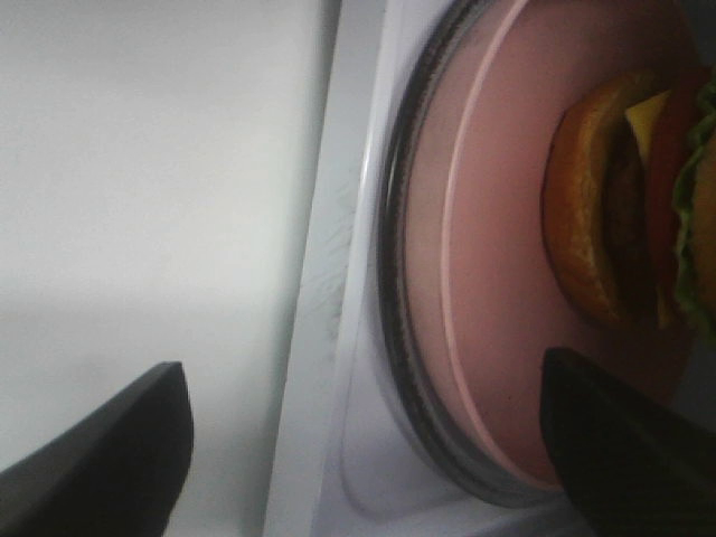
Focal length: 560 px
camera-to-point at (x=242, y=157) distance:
8.2 inches
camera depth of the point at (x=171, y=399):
4.2 inches
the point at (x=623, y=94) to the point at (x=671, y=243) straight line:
2.5 inches
